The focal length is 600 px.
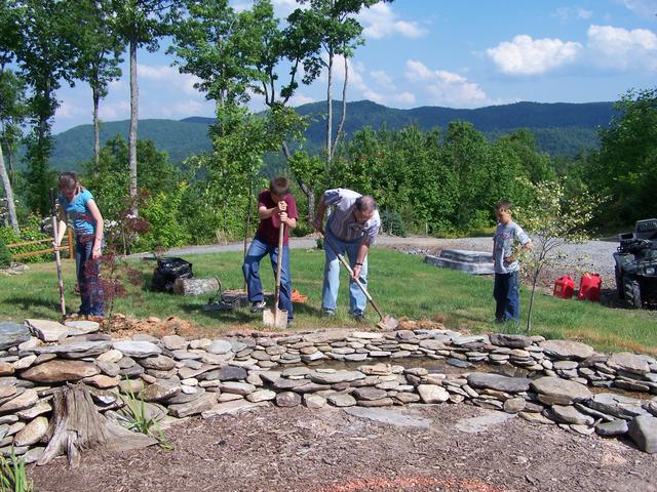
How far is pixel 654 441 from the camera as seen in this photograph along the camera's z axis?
14.1 ft

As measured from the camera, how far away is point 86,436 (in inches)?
164

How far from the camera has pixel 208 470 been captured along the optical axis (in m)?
3.86

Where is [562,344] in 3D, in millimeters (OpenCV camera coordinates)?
(2252, 955, 5750)

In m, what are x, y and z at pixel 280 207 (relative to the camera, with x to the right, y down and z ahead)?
(-0.49, -0.39, 6.10)

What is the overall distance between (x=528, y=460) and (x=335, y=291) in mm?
3123

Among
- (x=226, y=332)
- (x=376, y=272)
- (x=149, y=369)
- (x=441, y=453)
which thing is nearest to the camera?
(x=441, y=453)

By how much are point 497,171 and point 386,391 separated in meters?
32.4

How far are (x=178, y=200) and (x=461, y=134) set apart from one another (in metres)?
30.0

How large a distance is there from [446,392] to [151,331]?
286cm

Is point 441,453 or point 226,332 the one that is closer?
point 441,453

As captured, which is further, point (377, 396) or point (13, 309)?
point (13, 309)

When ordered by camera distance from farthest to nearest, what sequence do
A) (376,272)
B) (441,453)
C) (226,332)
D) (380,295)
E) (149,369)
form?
1. (376,272)
2. (380,295)
3. (226,332)
4. (149,369)
5. (441,453)

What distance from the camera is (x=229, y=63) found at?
81.8 ft

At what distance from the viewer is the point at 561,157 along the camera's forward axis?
7206 cm

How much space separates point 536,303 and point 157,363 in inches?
236

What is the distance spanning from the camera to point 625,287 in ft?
31.2

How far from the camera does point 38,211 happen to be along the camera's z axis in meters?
28.4

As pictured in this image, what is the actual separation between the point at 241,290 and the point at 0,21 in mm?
23266

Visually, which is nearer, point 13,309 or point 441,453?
point 441,453

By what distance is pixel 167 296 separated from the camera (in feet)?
25.4

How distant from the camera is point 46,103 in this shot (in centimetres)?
2970

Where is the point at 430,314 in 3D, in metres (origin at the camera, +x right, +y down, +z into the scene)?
(1.23, 0.83, 7.21)
